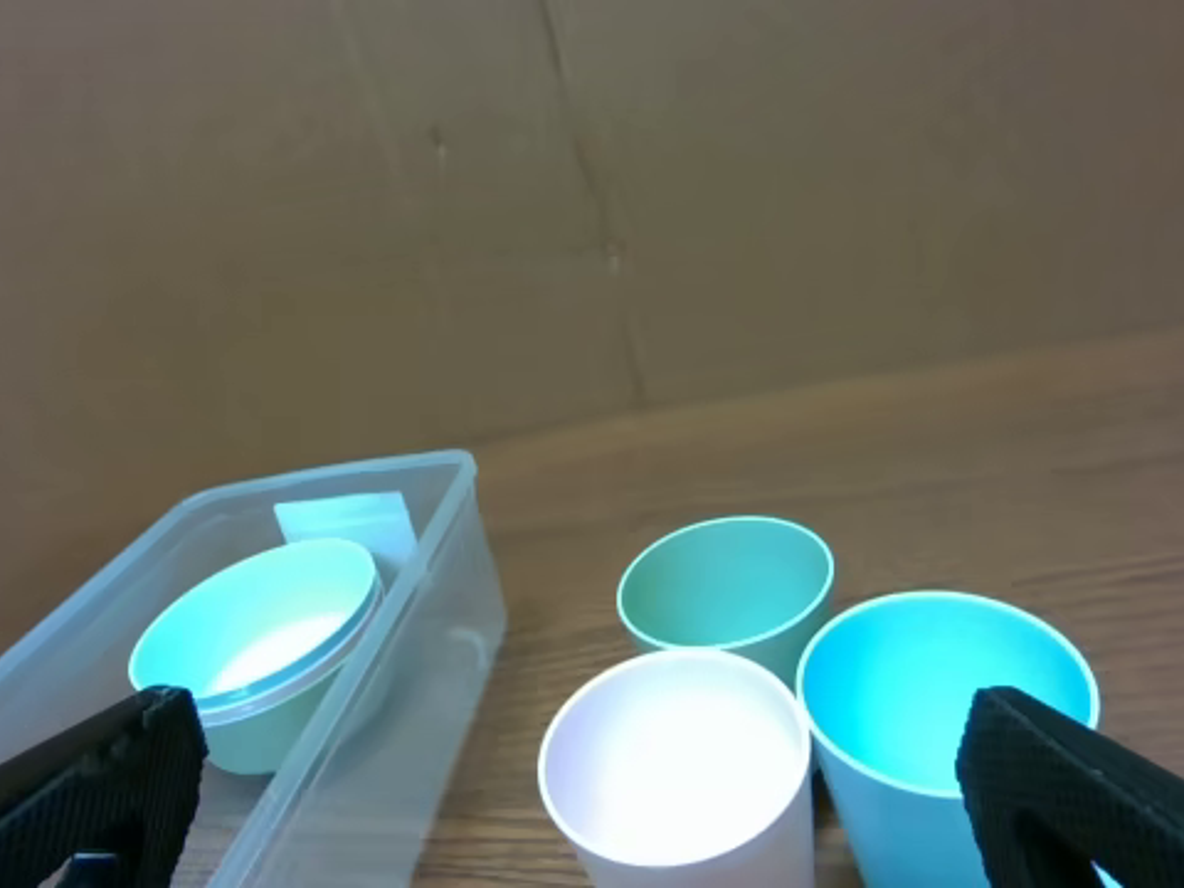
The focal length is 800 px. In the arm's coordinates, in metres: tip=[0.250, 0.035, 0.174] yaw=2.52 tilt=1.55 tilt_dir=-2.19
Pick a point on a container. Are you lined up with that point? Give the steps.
Container: pixel (321, 825)
Where the gripper would land if lowered vertically: below the image
Gap right in the image ~ -0.112 m
Gap up in the image ~ 0.101 m
Image right, in the arm's axes = (cos(yaw), sin(yaw)) = (cos(2.52), sin(2.52)) = (-0.813, 0.582)
Image up, in the arm's axes = (-sin(yaw), cos(yaw)) = (-0.582, -0.813)
Move = gap right * image right + gap up * image up = -0.112 * (-0.813, 0.582) + 0.101 * (-0.582, -0.813) = (0.032, -0.147) m
Target = tip + move = (0.250, 0.035) + (0.032, -0.147) = (0.282, -0.112) m
Length of the move = sqrt(0.032**2 + (-0.147)**2) = 0.150 m
Lined up (within 0.02 m)? 0.150 >= 0.02, so no
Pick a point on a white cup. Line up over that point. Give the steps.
White cup: pixel (679, 743)
Where the gripper would land if lowered vertically: below the image
Gap right in the image ~ 0.003 m
Gap up in the image ~ 0.104 m
Image right, in the arm's axes = (cos(yaw), sin(yaw)) = (cos(2.52), sin(2.52)) = (-0.813, 0.582)
Image up, in the arm's axes = (-sin(yaw), cos(yaw)) = (-0.582, -0.813)
Move = gap right * image right + gap up * image up = 0.003 * (-0.813, 0.582) + 0.104 * (-0.582, -0.813) = (-0.063, -0.083) m
Target = tip + move = (0.250, 0.035) + (-0.063, -0.083) = (0.187, -0.048) m
Length of the move = sqrt((-0.063)**2 + (-0.083)**2) = 0.104 m
Lined up already (within 0.02 m)? 0.104 >= 0.02, so no
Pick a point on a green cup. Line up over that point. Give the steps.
Green cup: pixel (728, 583)
Where the gripper would land if lowered vertically: below the image
Gap right in the image ~ 0.031 m
Gap up in the image ~ 0.198 m
Image right, in the arm's axes = (cos(yaw), sin(yaw)) = (cos(2.52), sin(2.52)) = (-0.813, 0.582)
Image up, in the arm's axes = (-sin(yaw), cos(yaw)) = (-0.582, -0.813)
Move = gap right * image right + gap up * image up = 0.031 * (-0.813, 0.582) + 0.198 * (-0.582, -0.813) = (-0.140, -0.143) m
Target = tip + move = (0.250, 0.035) + (-0.140, -0.143) = (0.110, -0.108) m
Length of the move = sqrt((-0.140)**2 + (-0.143)**2) = 0.200 m
Lined up already (within 0.02 m)? 0.200 >= 0.02, so no
